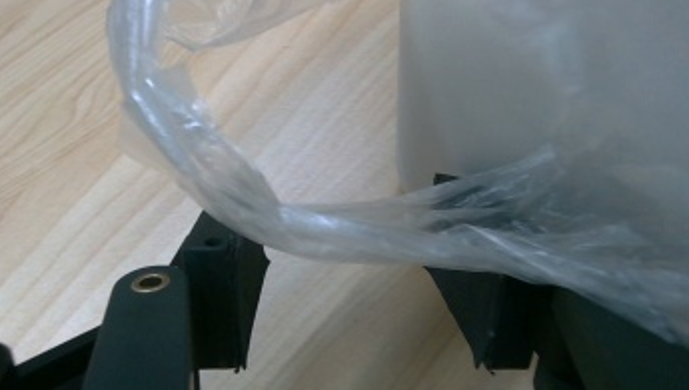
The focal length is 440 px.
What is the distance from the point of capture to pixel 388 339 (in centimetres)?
12.9

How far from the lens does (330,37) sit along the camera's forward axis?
7.69 inches

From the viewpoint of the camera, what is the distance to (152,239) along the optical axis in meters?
0.145

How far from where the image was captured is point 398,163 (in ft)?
0.522

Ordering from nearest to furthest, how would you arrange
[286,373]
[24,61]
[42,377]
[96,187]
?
[42,377] < [286,373] < [96,187] < [24,61]

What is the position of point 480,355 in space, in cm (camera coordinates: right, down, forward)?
(2.5, 3.0, 8.3)

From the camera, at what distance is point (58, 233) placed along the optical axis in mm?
146

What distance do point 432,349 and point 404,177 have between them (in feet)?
0.185

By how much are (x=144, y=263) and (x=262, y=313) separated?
4.4 cm

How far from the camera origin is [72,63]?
0.620ft

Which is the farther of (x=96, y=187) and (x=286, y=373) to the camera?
(x=96, y=187)

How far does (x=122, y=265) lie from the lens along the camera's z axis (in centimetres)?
14.0

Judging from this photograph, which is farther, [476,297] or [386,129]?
[386,129]

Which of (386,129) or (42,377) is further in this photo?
(386,129)

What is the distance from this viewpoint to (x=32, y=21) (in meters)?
0.205

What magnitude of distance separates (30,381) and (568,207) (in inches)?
3.86

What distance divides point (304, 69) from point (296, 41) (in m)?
0.018

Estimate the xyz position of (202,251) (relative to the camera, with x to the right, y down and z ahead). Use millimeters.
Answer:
(-26, 10, 76)

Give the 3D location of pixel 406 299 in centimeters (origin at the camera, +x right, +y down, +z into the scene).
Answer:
(1.9, 3.2, 13.5)

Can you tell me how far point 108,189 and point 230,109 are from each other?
5.6 cm

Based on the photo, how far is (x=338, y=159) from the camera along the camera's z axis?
0.161 m

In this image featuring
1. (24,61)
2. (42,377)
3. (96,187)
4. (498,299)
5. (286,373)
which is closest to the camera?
(42,377)
